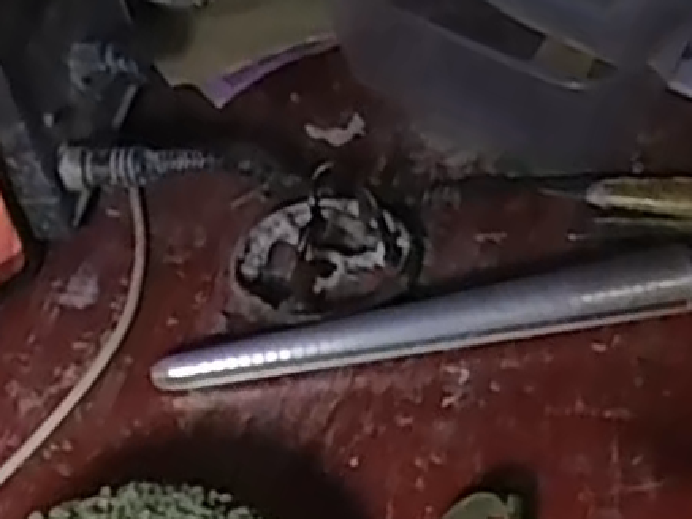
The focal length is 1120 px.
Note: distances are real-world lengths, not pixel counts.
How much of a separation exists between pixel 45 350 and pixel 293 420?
0.321 ft

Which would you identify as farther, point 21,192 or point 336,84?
point 336,84

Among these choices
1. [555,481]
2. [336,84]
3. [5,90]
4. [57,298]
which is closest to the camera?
[555,481]

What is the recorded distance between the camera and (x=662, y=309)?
391 mm

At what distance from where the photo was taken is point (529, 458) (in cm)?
36.0

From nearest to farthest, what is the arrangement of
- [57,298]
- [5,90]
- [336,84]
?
[5,90], [57,298], [336,84]

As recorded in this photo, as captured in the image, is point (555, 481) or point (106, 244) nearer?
point (555, 481)

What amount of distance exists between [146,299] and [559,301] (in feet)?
0.504

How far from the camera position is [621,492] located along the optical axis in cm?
35.0

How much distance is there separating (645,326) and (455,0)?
22.1cm

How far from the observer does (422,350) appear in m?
0.390

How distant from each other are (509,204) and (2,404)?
203 millimetres

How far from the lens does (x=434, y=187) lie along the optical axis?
45.4 centimetres

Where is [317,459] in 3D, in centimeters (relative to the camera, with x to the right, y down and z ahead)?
(-0.9, 6.5, 36.6)

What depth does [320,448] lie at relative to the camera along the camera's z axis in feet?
1.213

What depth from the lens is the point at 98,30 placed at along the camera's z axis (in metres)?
0.469

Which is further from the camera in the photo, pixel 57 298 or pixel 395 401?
pixel 57 298

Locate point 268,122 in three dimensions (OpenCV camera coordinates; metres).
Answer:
(-0.034, -0.060, 0.499)

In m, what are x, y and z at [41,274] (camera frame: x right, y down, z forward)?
(-0.115, 0.006, 0.437)

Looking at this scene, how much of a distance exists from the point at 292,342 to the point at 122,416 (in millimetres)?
62

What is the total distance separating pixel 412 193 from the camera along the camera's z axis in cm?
45.1

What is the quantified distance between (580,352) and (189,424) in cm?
13.7

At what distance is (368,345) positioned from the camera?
386 mm
